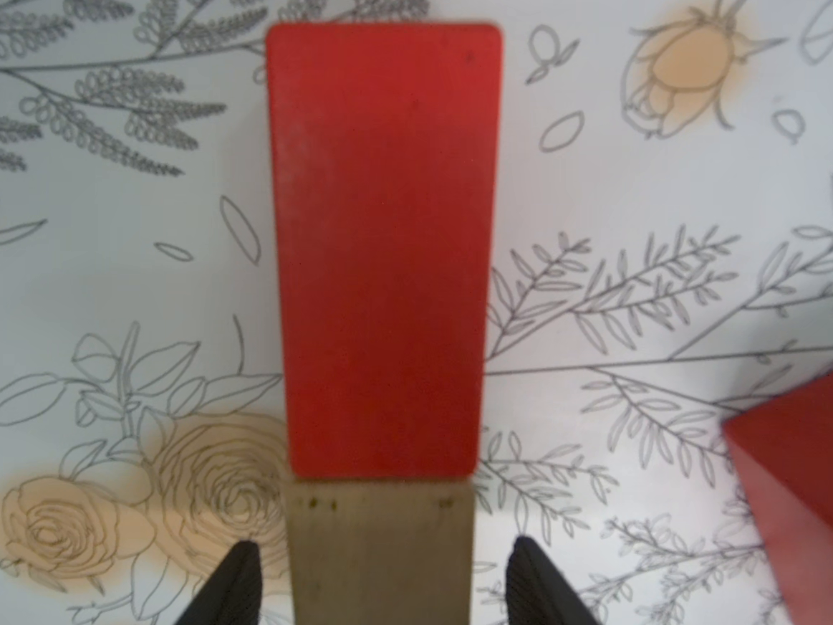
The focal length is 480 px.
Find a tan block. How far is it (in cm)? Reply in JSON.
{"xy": [382, 597], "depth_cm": 7.7}
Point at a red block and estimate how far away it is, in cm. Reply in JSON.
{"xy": [385, 249], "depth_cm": 6.3}
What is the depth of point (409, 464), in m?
0.071
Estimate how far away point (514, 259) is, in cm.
9.2
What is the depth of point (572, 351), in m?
0.097
